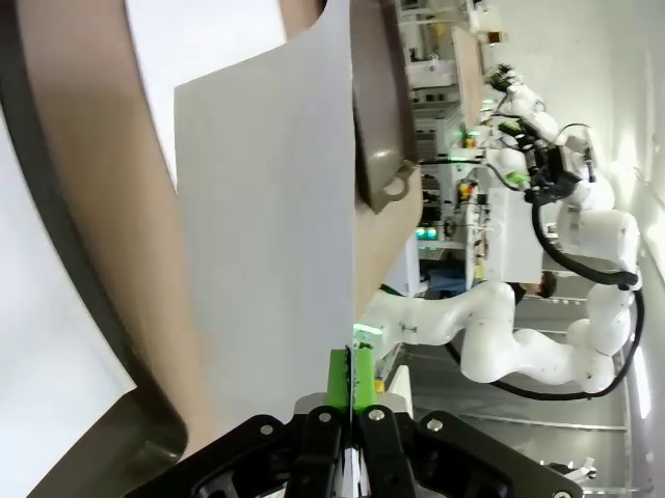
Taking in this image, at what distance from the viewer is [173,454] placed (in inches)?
10.77

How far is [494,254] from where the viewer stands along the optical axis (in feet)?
7.443

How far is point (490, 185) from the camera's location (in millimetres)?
2180

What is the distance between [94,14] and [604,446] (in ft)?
13.968

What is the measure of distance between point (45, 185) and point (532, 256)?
248.7 cm

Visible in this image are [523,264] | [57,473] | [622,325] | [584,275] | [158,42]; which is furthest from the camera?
[523,264]

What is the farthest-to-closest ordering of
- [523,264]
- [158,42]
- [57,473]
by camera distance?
[523,264] > [158,42] > [57,473]

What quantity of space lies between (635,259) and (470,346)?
0.409 m

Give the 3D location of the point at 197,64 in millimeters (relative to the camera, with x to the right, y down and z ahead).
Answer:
(-122, -177, 284)

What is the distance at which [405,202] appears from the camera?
2.740 ft

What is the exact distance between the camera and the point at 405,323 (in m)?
0.876

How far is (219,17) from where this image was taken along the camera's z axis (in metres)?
0.295

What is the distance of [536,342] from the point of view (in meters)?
0.803

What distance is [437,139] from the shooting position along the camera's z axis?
204.0cm

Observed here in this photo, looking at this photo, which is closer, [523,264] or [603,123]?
[523,264]

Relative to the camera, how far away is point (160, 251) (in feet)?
0.906

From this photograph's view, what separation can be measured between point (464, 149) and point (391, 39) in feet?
5.276

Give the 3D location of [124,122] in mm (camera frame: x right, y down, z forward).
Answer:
(-155, -104, 231)

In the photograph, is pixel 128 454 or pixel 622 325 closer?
pixel 128 454

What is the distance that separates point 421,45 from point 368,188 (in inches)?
144.46

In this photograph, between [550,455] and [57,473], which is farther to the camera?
[550,455]

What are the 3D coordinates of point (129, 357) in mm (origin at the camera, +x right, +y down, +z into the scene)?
(-148, 66, 235)

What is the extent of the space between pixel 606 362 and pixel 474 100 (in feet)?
6.410
